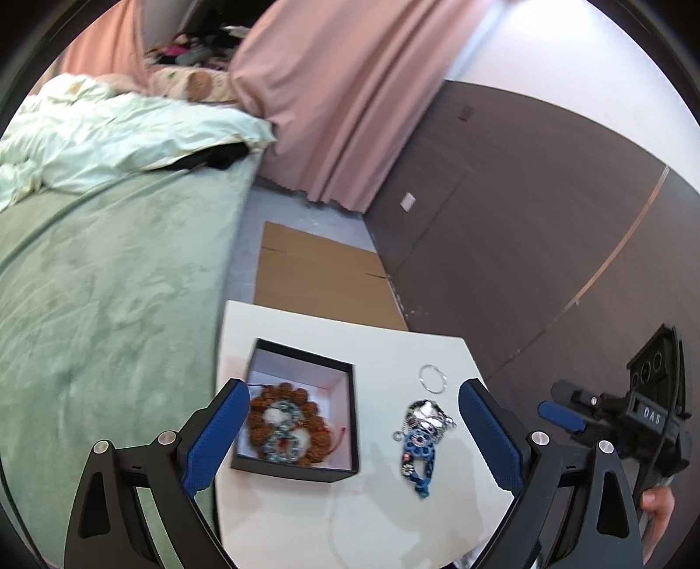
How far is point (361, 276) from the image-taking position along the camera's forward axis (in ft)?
4.38

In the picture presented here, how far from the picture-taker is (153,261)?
0.980 ft

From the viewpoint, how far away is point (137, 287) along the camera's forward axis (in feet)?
0.85

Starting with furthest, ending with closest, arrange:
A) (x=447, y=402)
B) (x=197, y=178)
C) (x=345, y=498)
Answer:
(x=197, y=178), (x=447, y=402), (x=345, y=498)

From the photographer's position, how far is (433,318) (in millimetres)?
1076

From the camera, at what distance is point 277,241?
122.1cm

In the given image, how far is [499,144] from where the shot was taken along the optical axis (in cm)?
84.9

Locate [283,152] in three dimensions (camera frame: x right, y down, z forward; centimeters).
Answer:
(-39.7, -87.7, 134.0)

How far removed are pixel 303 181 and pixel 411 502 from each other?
5.514ft

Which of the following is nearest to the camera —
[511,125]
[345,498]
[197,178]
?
[345,498]

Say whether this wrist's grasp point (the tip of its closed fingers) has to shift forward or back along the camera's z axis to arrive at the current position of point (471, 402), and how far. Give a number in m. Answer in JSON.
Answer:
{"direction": "back", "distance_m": 0.037}

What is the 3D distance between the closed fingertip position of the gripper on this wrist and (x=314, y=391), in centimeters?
17.9

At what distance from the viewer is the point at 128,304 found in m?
0.24

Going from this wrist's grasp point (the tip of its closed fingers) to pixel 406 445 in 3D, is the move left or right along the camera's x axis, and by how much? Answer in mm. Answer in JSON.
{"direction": "right", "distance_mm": 66}

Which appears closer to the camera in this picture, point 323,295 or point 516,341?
point 516,341

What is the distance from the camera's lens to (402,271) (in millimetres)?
1331

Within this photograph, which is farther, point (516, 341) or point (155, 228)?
point (516, 341)

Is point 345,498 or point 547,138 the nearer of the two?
point 345,498

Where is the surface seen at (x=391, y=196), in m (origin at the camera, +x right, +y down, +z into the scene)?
(0.239, -0.658, 1.546)

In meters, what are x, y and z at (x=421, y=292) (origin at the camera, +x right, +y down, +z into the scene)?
(0.307, -0.054, 1.178)

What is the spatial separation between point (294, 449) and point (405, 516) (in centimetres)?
14.9

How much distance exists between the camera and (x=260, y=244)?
1.16 meters

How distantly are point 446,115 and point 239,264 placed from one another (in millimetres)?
1339

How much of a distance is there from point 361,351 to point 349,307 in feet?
2.50

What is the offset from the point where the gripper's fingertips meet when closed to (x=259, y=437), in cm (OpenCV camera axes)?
(-8.2, 8.3, 7.8)

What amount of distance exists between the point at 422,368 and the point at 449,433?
0.11 metres

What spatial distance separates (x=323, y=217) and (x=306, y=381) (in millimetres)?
1471
